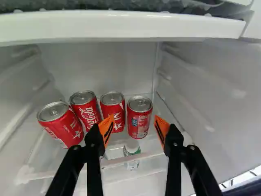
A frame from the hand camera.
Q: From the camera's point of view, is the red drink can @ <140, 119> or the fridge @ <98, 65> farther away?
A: the fridge
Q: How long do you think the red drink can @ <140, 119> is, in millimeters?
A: Around 107 millimeters, longest side.
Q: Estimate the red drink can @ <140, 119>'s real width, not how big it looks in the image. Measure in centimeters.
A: Around 5.2 centimeters, I'd say.
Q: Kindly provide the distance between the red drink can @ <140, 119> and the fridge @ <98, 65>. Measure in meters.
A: Just about 0.254 meters.
